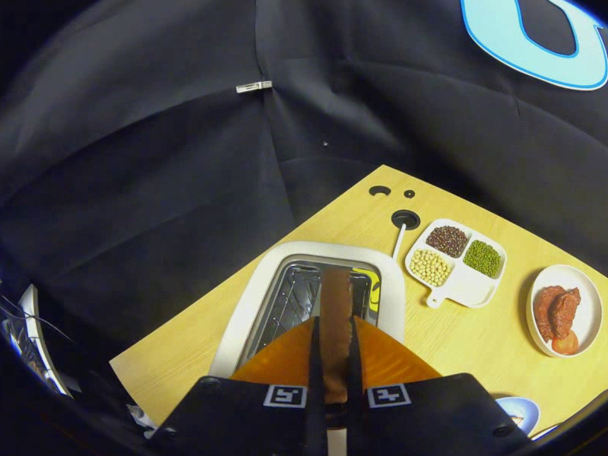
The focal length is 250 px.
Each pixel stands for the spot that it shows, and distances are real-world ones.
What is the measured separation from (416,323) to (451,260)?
12.5cm

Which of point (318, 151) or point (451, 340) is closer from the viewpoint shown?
point (451, 340)

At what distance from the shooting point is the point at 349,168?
0.697 meters

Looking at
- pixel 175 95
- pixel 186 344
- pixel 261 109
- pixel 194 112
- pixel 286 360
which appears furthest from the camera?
pixel 261 109

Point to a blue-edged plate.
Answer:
(521,411)

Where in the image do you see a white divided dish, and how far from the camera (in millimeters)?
(467, 289), 292 millimeters

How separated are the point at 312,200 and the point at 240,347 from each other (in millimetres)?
693

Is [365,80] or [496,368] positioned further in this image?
[365,80]

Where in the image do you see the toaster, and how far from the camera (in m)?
(248, 311), 0.166 m

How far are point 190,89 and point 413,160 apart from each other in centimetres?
59.5

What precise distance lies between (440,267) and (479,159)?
0.288m

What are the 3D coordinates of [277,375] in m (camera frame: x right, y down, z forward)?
(-0.013, 0.067, 0.083)

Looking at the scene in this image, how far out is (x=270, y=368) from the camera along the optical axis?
0.290ft

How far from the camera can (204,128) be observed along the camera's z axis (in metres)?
0.569

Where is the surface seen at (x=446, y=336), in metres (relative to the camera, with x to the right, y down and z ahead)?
(0.183, 0.169, 0.262)

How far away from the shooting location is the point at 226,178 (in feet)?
2.274

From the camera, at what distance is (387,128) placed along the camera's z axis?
20.87 inches

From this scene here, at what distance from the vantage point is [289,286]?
0.195 meters

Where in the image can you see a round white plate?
[586, 311]

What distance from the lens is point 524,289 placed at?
0.276 meters

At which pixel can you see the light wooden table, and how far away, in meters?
(476,340), 0.243 meters

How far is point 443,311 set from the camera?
0.291 metres
